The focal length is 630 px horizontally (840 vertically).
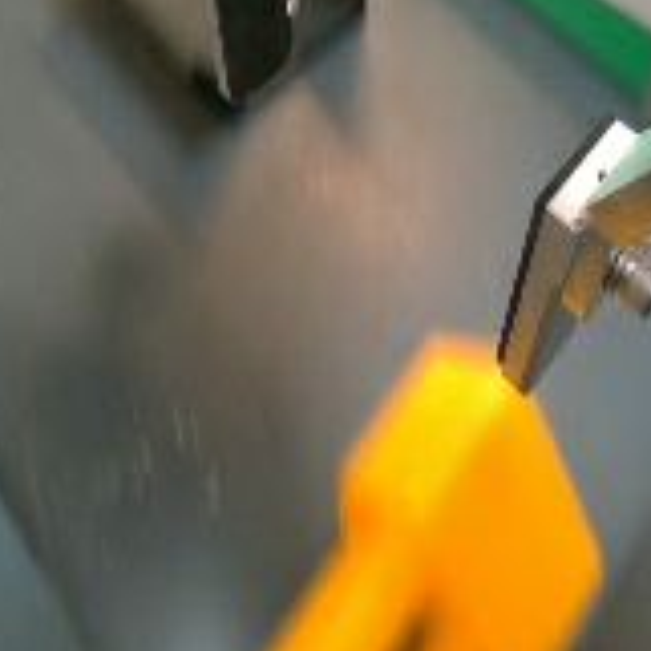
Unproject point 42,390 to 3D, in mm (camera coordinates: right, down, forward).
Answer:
(-100, 17, 226)

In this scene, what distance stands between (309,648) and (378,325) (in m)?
0.11

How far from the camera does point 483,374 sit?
158mm

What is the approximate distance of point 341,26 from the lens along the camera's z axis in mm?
307

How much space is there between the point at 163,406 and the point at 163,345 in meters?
0.02

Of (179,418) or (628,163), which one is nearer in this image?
(628,163)

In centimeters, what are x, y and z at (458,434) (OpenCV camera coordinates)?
(3.2, 1.9, 14.9)

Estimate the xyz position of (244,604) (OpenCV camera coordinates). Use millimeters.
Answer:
(-25, 65, 197)

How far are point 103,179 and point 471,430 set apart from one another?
18.6 centimetres

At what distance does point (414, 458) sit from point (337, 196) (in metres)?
0.13

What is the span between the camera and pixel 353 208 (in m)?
0.26

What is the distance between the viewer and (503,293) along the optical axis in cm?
24.8

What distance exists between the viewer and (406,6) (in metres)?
0.32

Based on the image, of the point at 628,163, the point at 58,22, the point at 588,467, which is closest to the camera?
the point at 628,163

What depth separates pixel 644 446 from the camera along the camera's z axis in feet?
0.73

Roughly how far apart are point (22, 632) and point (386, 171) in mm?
185

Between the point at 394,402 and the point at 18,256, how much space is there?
0.500 feet

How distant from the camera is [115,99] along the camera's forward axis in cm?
28.8

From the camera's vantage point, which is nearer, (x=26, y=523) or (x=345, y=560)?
(x=345, y=560)

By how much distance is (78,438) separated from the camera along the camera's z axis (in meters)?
0.22

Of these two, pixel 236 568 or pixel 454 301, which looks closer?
pixel 236 568

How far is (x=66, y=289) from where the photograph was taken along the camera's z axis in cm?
24.4

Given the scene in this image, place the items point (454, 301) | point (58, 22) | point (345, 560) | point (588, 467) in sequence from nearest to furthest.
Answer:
point (345, 560) → point (588, 467) → point (454, 301) → point (58, 22)
